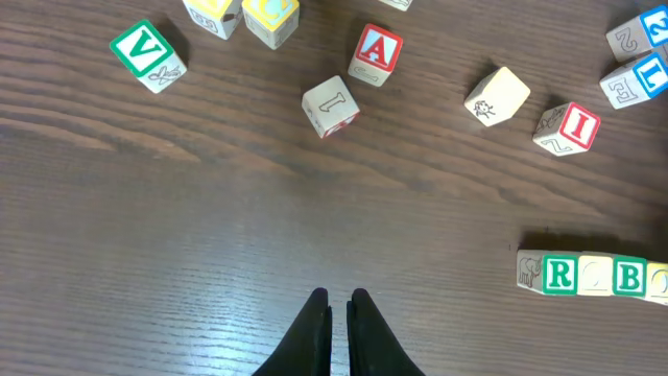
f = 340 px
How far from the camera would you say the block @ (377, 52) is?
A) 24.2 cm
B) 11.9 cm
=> A) 24.2 cm
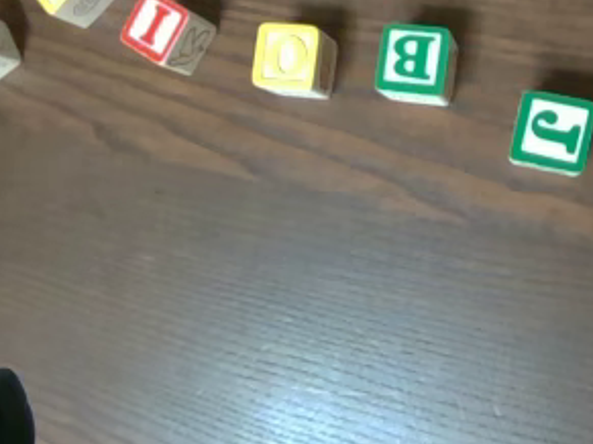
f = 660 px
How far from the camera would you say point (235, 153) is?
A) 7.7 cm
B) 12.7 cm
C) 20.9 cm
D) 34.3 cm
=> D) 34.3 cm
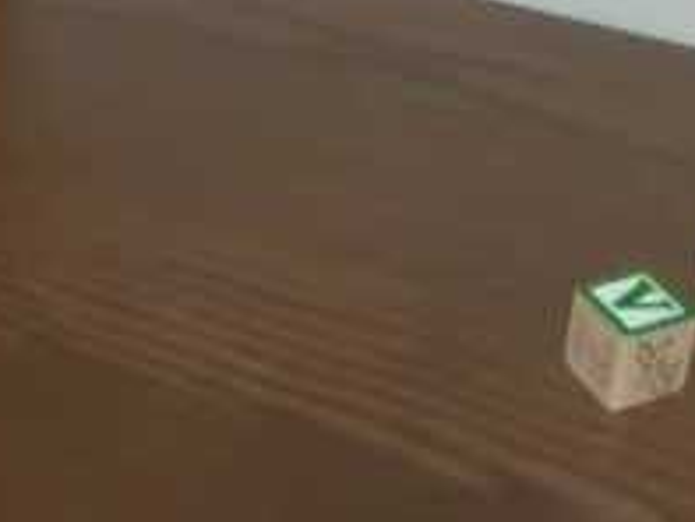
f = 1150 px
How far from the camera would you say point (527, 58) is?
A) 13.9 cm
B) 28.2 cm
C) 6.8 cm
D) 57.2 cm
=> D) 57.2 cm
